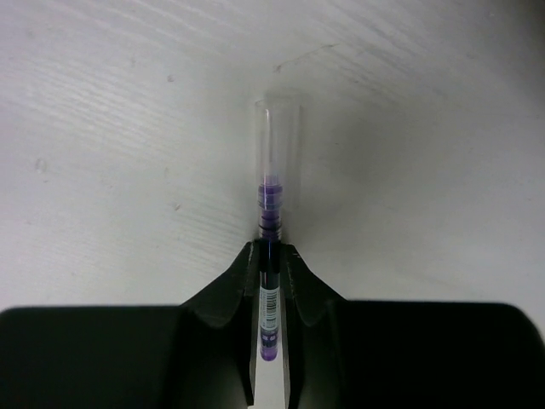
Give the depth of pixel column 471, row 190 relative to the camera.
137mm
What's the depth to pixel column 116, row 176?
130mm
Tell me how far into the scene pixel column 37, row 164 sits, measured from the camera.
126mm
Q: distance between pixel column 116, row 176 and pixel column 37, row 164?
29mm
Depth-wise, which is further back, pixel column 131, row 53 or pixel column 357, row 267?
pixel column 357, row 267
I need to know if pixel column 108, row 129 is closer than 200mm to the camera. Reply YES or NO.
YES
